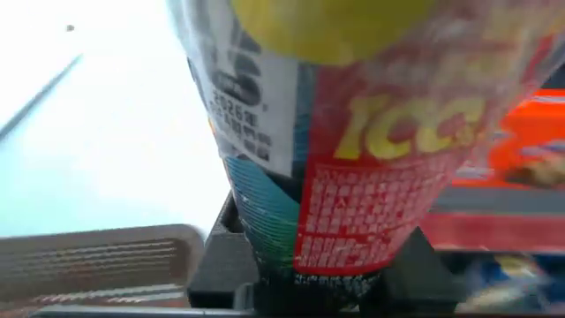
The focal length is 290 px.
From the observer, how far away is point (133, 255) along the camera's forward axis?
12.70 inches

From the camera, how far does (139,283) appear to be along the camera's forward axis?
12.89 inches

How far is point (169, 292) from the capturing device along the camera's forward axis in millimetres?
323
